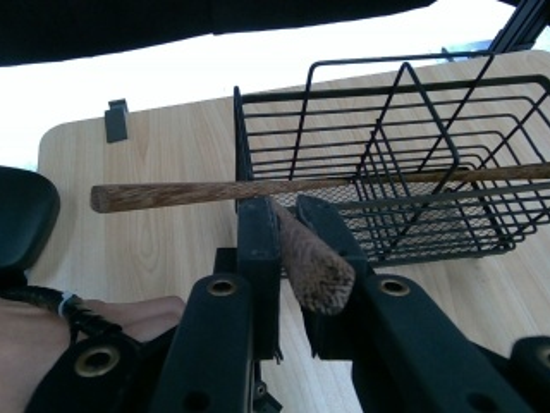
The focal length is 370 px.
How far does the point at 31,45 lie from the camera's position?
1025 millimetres

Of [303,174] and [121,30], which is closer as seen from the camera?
[303,174]

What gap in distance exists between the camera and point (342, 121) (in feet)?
1.29

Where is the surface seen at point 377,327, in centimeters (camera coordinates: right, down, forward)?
(1.8, 2.1, 6.6)

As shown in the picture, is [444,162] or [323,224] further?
[444,162]

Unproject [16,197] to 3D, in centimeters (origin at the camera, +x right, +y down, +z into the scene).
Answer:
(-21.5, -0.8, 29.4)

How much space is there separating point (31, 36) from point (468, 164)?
1.17 m

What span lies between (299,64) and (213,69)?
0.31 m

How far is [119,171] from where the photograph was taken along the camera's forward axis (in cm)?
34.7

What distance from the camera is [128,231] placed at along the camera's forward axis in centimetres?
31.6

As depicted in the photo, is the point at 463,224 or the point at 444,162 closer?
the point at 463,224

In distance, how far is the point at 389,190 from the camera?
1.101 feet

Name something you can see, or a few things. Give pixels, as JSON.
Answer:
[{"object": "black wire basket", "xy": [435, 155]}, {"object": "brown wooden stick", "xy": [306, 253]}]

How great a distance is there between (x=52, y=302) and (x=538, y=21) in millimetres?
1564

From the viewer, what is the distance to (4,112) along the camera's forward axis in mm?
1174

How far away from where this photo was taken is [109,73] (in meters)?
1.18

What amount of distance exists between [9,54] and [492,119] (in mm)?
1239

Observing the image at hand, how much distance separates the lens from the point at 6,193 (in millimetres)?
295
